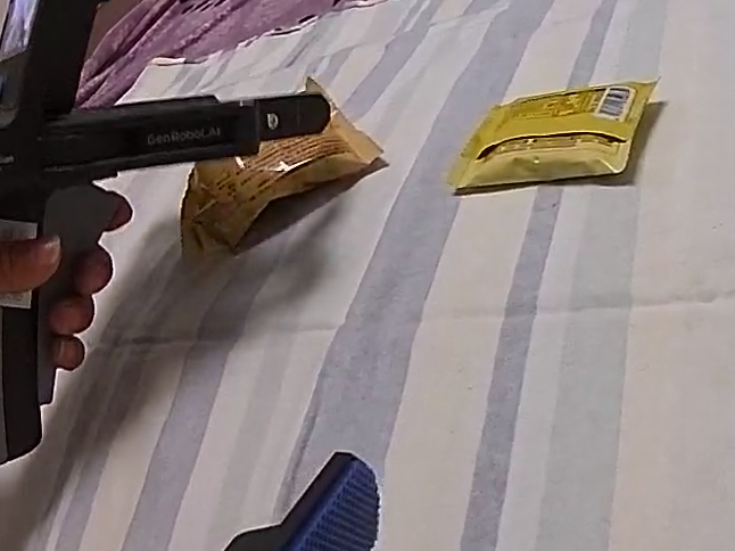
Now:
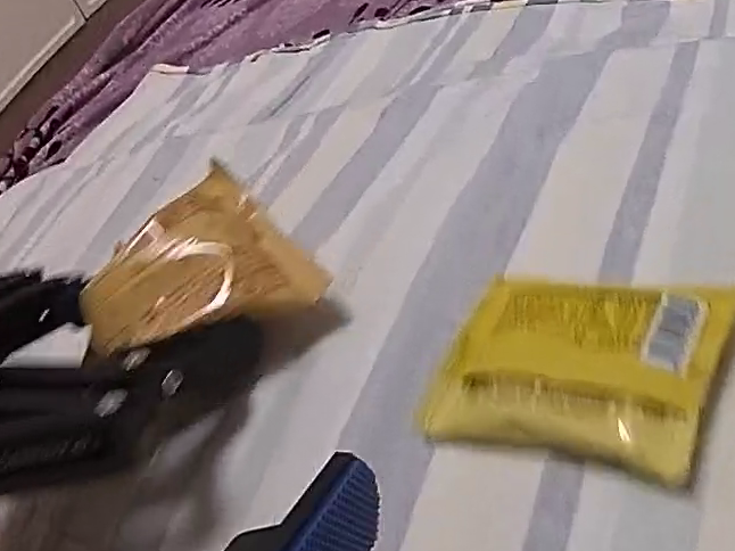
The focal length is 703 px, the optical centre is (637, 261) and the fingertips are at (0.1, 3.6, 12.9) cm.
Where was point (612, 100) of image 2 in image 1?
[564, 12]
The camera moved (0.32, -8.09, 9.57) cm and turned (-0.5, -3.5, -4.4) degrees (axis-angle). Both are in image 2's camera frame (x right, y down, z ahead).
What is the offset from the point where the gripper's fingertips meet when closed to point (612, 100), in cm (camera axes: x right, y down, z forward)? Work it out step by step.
In image 1: (564, 12)
Lens distortion: too large to triangulate
Estimated depth ≈ 28.7 cm
Right of the camera = (x - centre x) × depth / focal length = (612 - 637) × 28.7 / 703 = -1.0 cm
Down from the camera = (y - centre y) × depth / focal length = (100 - 261) × 28.7 / 703 = -6.6 cm
Offset = (right, down, depth) - fingertips = (-1.0, -6.6, 28.7) - (0.1, 3.6, 12.9) = (-1.1, -10.2, 15.8) cm
If I closed now, would that point be between the fingertips? no
